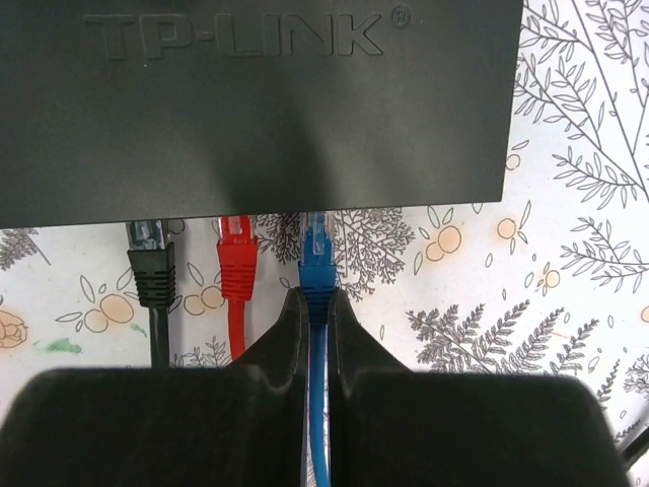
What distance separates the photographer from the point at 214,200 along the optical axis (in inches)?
4.66

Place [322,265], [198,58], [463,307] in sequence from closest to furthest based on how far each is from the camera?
[198,58] → [322,265] → [463,307]

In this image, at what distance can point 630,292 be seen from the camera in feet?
0.579

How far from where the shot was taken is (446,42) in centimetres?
11.1

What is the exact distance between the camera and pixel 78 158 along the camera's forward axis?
0.363 ft

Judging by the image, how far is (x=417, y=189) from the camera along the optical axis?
12.4cm

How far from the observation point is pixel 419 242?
0.157m

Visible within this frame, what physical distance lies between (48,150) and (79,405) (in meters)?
0.103

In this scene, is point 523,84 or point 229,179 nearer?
point 229,179

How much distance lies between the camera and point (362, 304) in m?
0.163

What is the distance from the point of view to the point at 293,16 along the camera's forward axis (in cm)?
10.5

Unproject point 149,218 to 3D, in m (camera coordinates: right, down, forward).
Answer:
(-0.052, -0.009, 0.118)

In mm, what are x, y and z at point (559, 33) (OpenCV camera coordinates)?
(82, -75, 138)

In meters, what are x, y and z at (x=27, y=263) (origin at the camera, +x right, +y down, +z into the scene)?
(-0.108, 0.006, 0.143)

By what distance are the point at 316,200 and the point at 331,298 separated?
0.033 m

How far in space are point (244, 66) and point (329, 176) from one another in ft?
0.125

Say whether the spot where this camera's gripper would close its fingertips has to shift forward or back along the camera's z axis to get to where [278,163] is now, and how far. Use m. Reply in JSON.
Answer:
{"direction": "back", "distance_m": 0.032}

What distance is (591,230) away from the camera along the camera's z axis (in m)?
0.164

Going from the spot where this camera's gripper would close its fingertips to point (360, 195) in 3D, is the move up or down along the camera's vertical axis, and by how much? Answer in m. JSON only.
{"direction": "up", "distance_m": 0.035}

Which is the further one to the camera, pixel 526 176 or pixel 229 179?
pixel 526 176

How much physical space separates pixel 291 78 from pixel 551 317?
150 mm

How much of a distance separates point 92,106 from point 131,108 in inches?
0.39

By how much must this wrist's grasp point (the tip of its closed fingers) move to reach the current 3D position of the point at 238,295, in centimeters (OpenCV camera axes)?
(-2.9, -0.2, -0.9)

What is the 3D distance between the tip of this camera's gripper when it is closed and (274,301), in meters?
0.021

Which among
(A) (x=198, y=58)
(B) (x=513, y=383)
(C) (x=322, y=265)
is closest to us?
(B) (x=513, y=383)

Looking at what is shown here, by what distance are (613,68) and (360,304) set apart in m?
0.129

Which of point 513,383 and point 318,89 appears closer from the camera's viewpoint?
point 513,383
